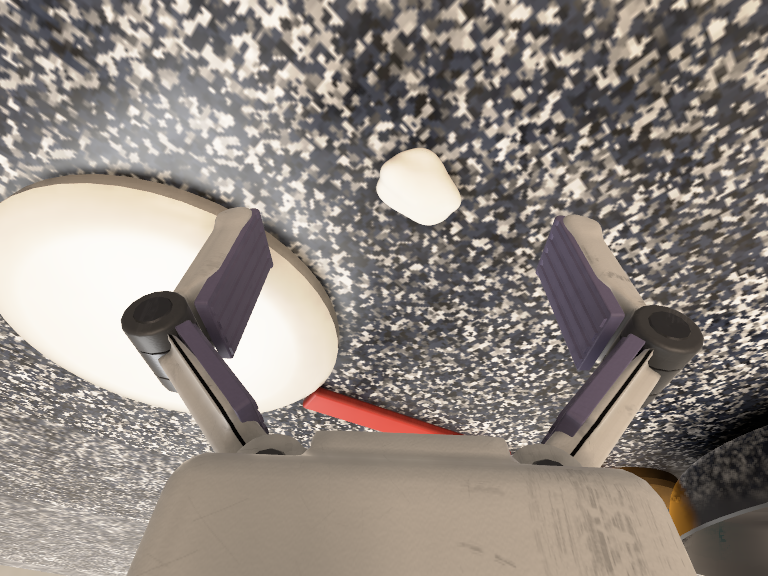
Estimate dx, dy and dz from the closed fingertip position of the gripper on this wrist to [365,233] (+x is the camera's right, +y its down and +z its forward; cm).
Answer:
(-1.6, -0.9, 5.2)

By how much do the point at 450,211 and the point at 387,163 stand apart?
0.035m

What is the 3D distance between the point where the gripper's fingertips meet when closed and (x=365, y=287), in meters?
0.081

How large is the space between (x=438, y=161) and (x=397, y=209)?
2.6cm

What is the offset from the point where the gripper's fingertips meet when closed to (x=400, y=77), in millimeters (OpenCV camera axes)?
(-1, -58, 3)

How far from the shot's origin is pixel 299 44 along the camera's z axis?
0.435 ft

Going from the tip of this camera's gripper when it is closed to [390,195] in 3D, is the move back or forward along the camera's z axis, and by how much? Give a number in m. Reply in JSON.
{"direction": "forward", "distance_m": 0.029}

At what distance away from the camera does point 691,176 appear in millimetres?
159

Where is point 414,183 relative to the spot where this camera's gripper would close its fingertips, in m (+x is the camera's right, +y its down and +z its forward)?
(0.005, -0.026, 0.023)

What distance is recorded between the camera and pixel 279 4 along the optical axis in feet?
0.410

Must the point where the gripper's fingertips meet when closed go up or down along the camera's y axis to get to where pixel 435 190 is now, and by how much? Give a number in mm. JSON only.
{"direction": "up", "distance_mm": 24}

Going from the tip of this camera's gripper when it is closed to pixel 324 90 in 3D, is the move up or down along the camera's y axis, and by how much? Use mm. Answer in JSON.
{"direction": "up", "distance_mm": 56}

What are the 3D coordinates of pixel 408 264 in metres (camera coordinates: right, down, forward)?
(0.013, -0.012, 0.199)

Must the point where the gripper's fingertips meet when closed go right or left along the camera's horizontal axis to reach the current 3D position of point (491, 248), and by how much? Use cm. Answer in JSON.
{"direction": "right", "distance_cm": 4.6}

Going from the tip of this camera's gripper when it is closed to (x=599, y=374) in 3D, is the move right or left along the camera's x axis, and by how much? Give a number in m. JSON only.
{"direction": "right", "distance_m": 0.038}

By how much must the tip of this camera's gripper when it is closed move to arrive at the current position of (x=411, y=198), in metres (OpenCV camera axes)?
(0.004, -0.021, 0.027)

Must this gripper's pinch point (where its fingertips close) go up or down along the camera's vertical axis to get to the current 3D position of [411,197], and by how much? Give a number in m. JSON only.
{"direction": "up", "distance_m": 0.021}

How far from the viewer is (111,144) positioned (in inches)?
6.33

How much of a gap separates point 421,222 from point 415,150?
0.031m

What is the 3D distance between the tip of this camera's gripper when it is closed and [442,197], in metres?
0.039
